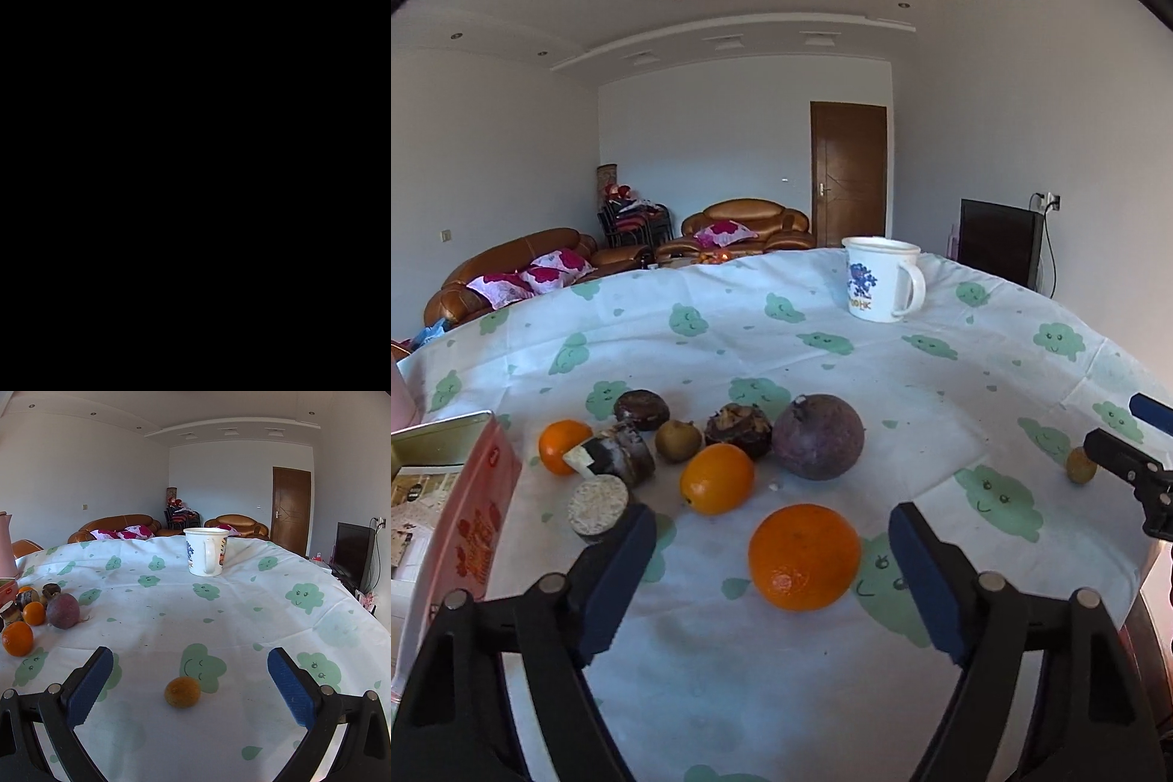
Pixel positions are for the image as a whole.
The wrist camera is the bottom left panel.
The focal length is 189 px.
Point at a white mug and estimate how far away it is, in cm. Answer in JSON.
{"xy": [206, 555], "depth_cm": 34.3}
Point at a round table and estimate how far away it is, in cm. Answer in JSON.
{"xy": [248, 604], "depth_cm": 27.5}
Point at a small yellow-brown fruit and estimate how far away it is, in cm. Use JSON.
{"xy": [182, 692], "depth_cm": 12.2}
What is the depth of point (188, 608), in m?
0.27
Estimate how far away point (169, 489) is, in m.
4.32
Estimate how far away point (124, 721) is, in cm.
11.2
